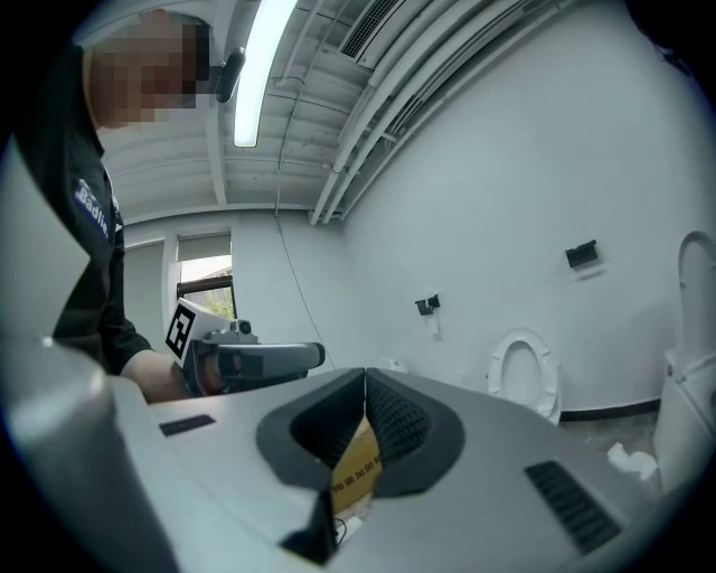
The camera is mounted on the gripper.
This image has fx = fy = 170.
### What's the range from the camera to pixel x=445, y=271? Measure in metres. Reply in plain English.
Measured from the camera, pixel x=445, y=271 is 1.06 m away.

### What's the range from the camera to pixel x=450, y=217? Measure in metres. Reply in plain English.
Measured from the camera, pixel x=450, y=217 is 1.01 m away.

### What's the range from the camera to pixel x=298, y=219? Measure in metres. Reply in plain English.
Measured from the camera, pixel x=298, y=219 is 2.08 m away.

### What's the range from the camera to pixel x=340, y=166? Measure in metres. Reply in plain English.
Measured from the camera, pixel x=340, y=166 is 1.40 m away.

### What's the range from the camera to pixel x=324, y=129? Measure in metres. Reply in plain English.
Measured from the camera, pixel x=324, y=129 is 1.31 m away.

### What's the range from the camera to pixel x=224, y=297? Measure in metres. Reply in plain English.
Measured from the camera, pixel x=224, y=297 is 1.70 m away.

